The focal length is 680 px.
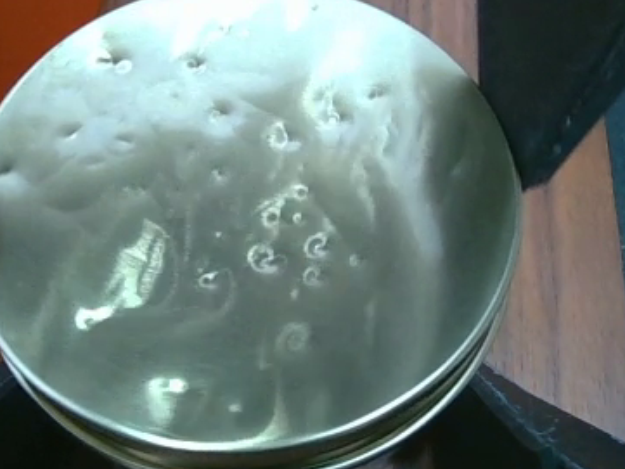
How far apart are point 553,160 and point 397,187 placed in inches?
0.90

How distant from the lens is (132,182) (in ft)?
0.319

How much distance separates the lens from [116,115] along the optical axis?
10.3 centimetres

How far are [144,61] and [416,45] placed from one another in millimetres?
44

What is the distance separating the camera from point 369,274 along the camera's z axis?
0.091 m

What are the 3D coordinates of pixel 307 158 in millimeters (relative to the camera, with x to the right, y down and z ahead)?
(-1, -11, 100)

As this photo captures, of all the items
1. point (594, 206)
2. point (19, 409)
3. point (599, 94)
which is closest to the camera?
point (599, 94)

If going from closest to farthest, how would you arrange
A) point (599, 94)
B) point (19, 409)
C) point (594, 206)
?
1. point (599, 94)
2. point (19, 409)
3. point (594, 206)

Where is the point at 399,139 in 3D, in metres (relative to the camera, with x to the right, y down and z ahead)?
(0.013, -0.014, 0.101)

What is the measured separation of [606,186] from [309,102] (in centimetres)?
11.2

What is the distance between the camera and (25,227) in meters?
0.093

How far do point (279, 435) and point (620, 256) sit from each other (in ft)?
0.406

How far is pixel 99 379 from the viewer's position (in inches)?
3.27

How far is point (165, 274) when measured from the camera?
91 millimetres

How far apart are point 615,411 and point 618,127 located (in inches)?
3.73

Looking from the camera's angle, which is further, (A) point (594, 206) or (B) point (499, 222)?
(A) point (594, 206)

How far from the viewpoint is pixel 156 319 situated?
3.44 inches

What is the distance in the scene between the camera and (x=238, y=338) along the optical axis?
87 mm

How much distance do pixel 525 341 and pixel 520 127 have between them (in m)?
0.075

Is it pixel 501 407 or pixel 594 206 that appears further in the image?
pixel 594 206

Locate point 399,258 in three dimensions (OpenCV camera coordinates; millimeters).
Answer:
(12, 3, 92)

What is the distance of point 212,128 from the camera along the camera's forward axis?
10.2 cm
